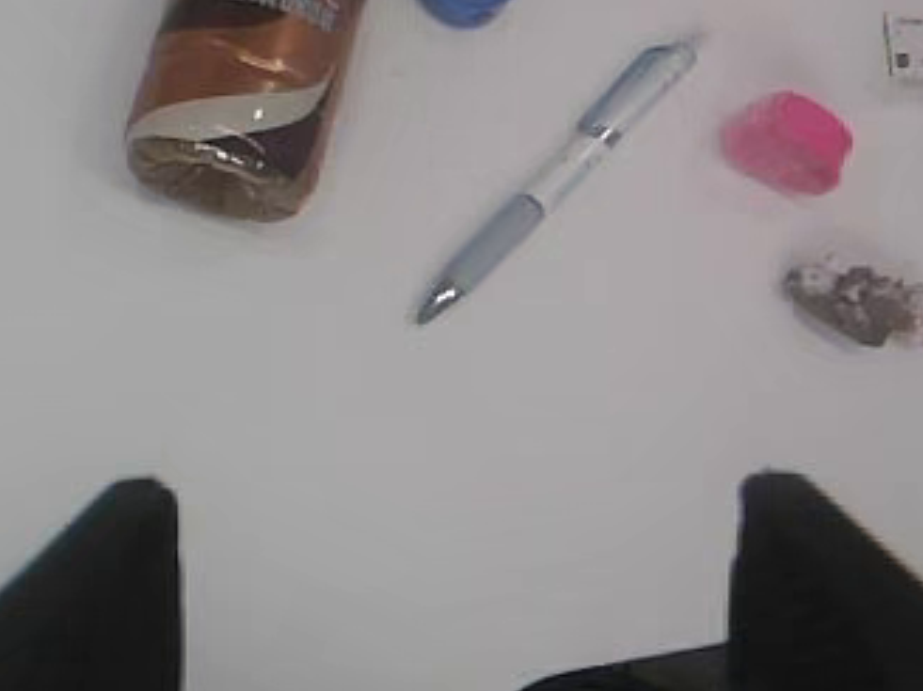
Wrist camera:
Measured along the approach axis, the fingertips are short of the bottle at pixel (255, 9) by 0.286 m.
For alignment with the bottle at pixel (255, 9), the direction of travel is left.
